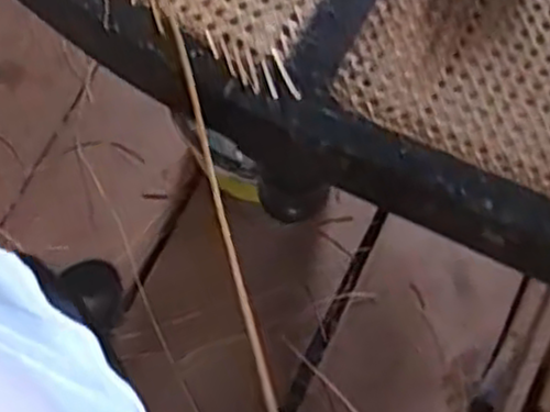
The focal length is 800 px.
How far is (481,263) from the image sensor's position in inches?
51.44

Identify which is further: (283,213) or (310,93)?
(283,213)

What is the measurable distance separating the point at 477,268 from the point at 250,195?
1.252ft

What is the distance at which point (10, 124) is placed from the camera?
135.3 centimetres

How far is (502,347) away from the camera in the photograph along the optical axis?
4.226 feet

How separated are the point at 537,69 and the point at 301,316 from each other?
0.766 m

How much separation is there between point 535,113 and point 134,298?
0.834 m

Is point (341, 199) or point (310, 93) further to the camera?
point (341, 199)

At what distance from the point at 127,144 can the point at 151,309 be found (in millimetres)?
286

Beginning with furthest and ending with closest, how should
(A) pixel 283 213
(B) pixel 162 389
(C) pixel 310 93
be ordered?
(B) pixel 162 389
(A) pixel 283 213
(C) pixel 310 93

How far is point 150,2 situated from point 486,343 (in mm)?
897

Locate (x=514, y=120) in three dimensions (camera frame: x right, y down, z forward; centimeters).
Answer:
(17.7, -6.4, 61.3)

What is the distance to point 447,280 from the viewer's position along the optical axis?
4.329 ft

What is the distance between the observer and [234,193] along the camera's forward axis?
1293mm

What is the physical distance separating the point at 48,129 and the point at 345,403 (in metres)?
0.674

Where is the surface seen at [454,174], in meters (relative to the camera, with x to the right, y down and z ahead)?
(0.132, -0.024, 0.603)

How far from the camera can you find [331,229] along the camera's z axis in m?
1.369

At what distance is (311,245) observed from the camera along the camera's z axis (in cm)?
130.6

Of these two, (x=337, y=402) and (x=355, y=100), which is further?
(x=337, y=402)

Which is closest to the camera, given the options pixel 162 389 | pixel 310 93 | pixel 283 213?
pixel 310 93

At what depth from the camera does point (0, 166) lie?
134.6 centimetres

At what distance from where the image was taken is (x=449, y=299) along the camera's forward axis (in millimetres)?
1316

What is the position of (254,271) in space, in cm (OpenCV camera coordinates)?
(-3.4, 10.9, 132.3)
